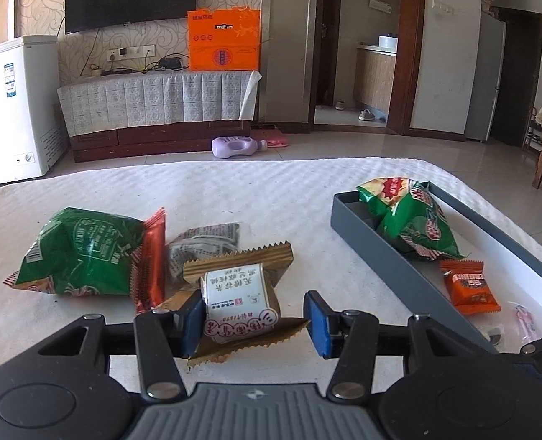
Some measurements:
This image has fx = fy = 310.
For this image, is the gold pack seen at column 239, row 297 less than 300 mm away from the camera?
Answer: yes
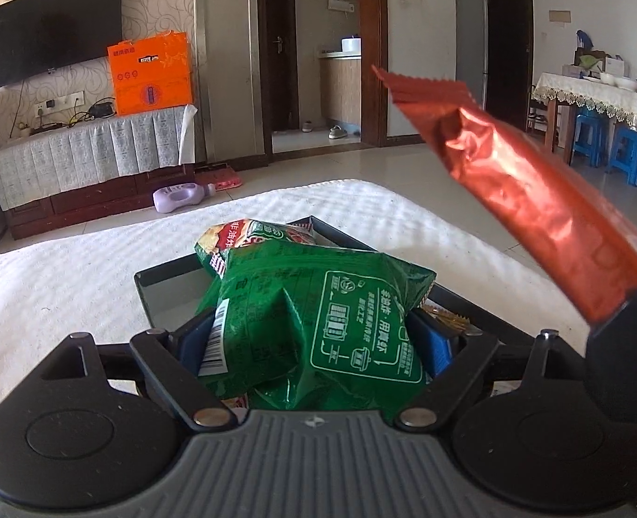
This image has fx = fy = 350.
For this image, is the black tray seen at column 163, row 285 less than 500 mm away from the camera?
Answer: yes
